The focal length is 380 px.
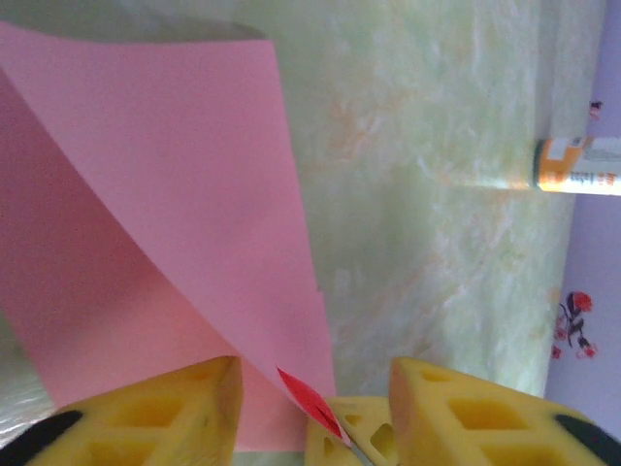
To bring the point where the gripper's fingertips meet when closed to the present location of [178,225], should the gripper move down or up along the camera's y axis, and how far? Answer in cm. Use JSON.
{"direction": "up", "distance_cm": 3.2}

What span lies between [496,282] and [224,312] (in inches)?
11.31

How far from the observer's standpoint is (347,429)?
14.5 centimetres

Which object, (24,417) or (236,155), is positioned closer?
(24,417)

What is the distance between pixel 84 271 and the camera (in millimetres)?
102

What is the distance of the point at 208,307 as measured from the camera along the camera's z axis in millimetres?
130

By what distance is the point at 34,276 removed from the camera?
0.307 feet

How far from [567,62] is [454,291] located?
1.040 feet

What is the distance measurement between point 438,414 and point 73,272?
9.4 centimetres

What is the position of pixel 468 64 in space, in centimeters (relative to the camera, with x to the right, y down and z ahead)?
(10.2, -10.8, 24.4)

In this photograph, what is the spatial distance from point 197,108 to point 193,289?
5.8 centimetres

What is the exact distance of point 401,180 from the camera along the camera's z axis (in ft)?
0.68

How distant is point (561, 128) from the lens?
1.423ft

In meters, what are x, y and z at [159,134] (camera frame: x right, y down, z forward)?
(-0.043, -0.028, 0.109)

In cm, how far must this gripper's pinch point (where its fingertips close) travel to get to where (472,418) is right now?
3.8

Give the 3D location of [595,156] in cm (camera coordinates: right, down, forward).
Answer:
(25.7, -6.8, 34.0)

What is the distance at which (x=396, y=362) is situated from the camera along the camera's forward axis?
0.291 ft

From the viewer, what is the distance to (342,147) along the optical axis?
0.17 m

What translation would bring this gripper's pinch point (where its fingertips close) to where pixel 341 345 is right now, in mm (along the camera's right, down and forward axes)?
(14, 26, 93)

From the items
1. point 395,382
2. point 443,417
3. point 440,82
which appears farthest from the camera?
point 440,82

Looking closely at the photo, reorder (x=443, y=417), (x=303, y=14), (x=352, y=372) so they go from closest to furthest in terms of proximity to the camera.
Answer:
(x=443, y=417) → (x=303, y=14) → (x=352, y=372)

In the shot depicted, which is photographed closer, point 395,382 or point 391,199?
point 395,382

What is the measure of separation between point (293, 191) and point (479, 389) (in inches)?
3.92

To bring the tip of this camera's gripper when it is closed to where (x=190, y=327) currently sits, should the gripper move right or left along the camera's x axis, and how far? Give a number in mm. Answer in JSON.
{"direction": "left", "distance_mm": 41}

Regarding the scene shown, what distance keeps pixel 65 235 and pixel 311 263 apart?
0.09m

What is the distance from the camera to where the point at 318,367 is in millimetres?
178

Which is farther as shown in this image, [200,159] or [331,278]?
[331,278]
